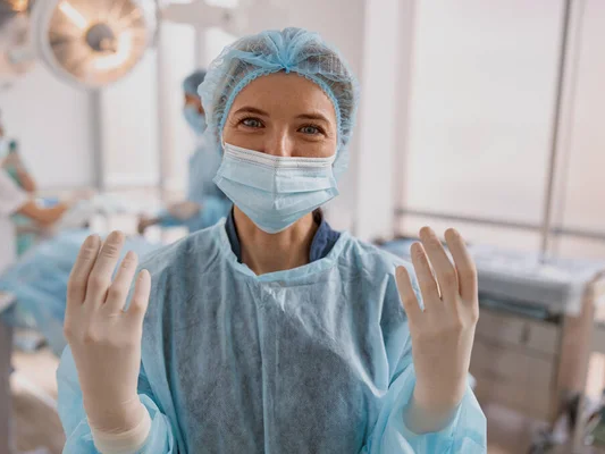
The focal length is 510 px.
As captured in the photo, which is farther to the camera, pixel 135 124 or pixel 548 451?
pixel 135 124

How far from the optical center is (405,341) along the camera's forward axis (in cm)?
86

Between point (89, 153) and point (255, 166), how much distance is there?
4.52m

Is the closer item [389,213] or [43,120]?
[389,213]

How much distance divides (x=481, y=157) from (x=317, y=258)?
2.53 m

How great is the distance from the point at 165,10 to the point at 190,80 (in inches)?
25.0

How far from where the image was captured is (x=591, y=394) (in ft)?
8.45

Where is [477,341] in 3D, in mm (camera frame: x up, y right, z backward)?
(-538, 824, -2426)

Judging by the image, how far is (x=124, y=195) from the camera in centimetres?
477

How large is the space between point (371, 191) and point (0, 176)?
168cm

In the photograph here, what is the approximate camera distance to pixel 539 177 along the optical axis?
2922 mm

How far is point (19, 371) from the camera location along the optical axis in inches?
127

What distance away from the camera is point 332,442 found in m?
0.82

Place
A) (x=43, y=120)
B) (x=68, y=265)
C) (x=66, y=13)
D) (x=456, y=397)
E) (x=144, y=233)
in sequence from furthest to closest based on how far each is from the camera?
1. (x=43, y=120)
2. (x=144, y=233)
3. (x=68, y=265)
4. (x=66, y=13)
5. (x=456, y=397)

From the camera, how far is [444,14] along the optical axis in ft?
10.3

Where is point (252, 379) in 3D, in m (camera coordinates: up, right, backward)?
(-0.25, -0.08, -0.83)

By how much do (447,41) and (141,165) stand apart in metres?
3.11

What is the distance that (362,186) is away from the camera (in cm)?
234

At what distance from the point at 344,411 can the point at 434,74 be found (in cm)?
288

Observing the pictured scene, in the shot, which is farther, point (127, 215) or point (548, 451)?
point (127, 215)

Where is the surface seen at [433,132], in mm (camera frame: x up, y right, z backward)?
(622, 855, -3366)

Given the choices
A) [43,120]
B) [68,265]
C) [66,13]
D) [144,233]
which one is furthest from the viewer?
[43,120]

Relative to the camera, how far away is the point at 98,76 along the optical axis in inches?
71.6
